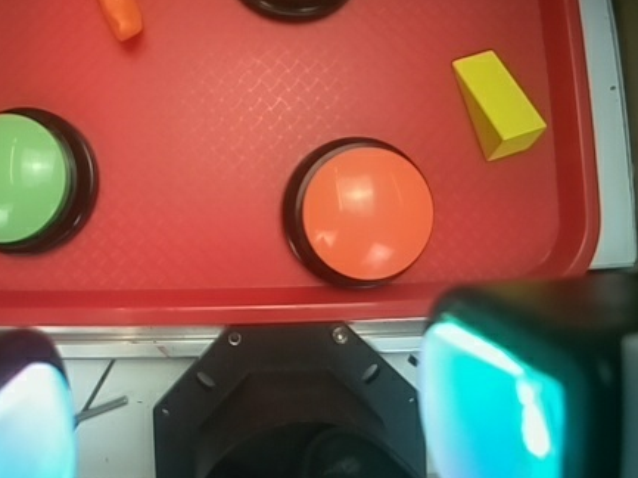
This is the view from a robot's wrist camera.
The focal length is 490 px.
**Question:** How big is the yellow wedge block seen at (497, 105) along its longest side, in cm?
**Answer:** It measures roughly 6.9 cm.

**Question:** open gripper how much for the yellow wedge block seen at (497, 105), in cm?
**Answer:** Around 3.6 cm across.

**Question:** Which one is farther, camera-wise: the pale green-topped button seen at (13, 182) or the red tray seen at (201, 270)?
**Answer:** The red tray is the more distant one.

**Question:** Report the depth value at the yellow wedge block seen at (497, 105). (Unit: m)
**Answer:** The depth is 0.297 m.

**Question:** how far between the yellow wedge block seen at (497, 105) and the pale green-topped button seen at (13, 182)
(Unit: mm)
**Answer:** The distance is about 288 mm.

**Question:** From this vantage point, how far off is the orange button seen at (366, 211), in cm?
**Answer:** 26.1 cm, roughly.

